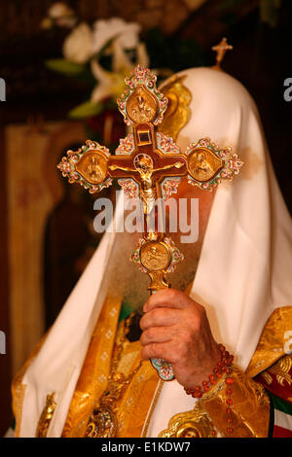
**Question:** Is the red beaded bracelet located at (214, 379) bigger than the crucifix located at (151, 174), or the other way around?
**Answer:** the crucifix

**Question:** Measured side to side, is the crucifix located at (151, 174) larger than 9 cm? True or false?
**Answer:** true

